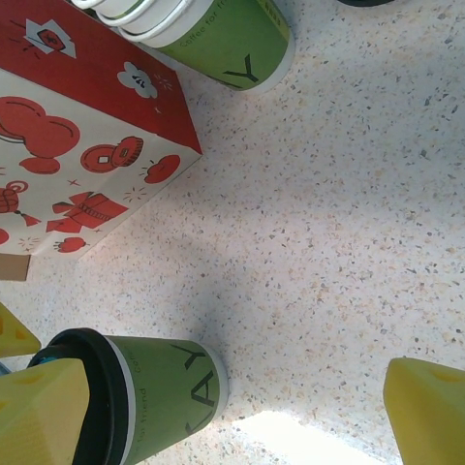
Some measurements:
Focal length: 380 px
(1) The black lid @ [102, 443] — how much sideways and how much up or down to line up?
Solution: The alignment correction needed for the black lid @ [102, 443] in the gripper frame is 62 millimeters to the left and 95 millimeters down.
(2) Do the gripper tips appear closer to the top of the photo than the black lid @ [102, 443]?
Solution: Yep.
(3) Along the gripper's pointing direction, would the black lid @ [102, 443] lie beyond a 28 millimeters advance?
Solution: yep
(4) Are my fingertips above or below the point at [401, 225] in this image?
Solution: In the image, the fingertips are below the point at [401, 225].
